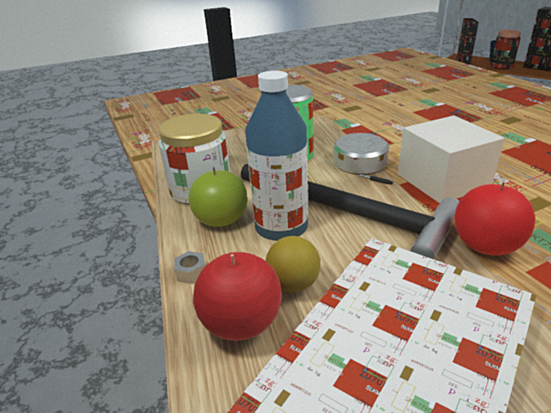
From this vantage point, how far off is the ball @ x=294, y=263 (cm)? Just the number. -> 40
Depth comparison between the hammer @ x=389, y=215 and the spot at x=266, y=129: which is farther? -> hammer @ x=389, y=215
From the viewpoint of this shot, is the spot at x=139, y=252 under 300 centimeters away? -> Yes
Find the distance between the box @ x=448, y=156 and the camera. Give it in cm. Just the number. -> 52
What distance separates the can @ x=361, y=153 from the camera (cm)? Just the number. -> 62
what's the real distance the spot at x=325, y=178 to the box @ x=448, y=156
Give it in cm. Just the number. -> 18
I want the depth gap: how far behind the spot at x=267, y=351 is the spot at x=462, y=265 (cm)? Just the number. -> 8
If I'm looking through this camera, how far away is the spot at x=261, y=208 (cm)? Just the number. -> 49
